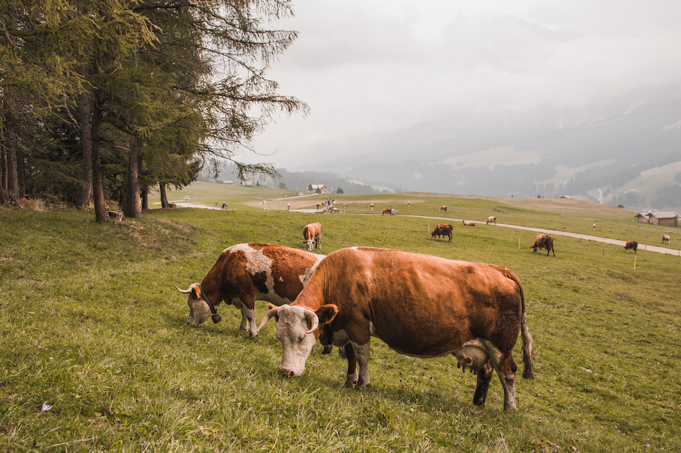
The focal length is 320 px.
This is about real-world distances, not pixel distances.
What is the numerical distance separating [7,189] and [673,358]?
33.6 metres

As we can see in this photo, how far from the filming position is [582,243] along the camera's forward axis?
40.2 metres

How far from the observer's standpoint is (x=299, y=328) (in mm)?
5246

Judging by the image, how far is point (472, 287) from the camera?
595 centimetres

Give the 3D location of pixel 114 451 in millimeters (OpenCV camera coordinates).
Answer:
(-1993, 1978, 2801)

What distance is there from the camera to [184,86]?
1866 centimetres

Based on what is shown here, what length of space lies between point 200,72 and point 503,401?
21.1 metres

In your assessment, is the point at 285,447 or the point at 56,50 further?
the point at 56,50

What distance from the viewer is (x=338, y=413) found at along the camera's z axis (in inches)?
169

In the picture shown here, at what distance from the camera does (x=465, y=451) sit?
4355 millimetres

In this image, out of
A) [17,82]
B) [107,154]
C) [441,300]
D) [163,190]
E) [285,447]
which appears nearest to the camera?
[285,447]

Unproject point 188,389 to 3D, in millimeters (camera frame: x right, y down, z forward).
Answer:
(-2011, 2160, 4223)

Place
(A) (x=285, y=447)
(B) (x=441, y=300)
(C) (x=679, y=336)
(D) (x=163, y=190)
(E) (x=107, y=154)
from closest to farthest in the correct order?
1. (A) (x=285, y=447)
2. (B) (x=441, y=300)
3. (C) (x=679, y=336)
4. (E) (x=107, y=154)
5. (D) (x=163, y=190)

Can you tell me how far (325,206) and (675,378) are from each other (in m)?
70.9

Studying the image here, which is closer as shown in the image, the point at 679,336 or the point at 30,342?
the point at 30,342

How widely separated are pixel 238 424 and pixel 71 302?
7.08m

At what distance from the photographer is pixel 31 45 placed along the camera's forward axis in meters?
9.97

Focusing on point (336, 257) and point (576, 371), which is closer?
point (336, 257)

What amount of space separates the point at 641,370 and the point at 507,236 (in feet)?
108

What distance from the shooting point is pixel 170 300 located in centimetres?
1006

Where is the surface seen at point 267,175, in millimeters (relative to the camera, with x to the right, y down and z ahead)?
(-4573, -3190, 19875)

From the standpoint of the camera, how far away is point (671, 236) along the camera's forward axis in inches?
2354

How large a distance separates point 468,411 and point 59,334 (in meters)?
7.19
